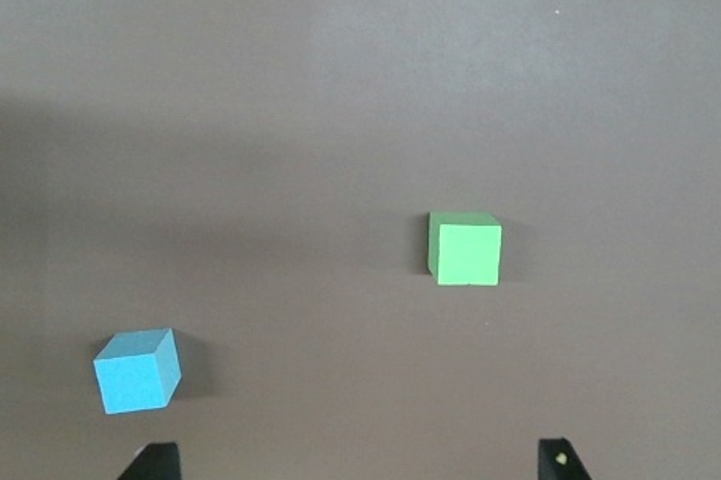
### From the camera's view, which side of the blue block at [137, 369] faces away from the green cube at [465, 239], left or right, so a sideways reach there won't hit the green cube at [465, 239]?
left

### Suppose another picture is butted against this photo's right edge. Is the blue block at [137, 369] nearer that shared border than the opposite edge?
no

